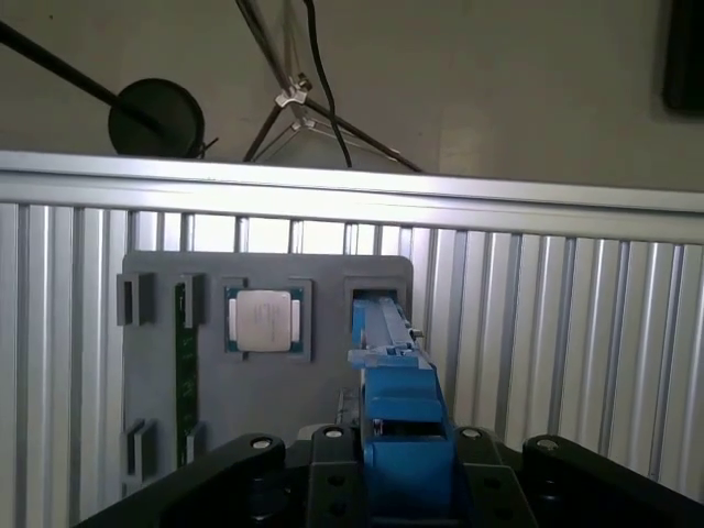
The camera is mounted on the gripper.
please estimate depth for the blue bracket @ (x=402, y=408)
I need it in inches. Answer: 4.6 in
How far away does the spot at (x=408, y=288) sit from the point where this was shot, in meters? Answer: 0.311 m
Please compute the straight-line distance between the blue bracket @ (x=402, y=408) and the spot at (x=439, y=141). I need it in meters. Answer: 1.075 m
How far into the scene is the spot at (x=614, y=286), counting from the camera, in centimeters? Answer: 32.1 cm
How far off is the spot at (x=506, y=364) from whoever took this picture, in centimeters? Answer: 32.0 cm
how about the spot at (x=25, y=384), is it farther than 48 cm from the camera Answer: no
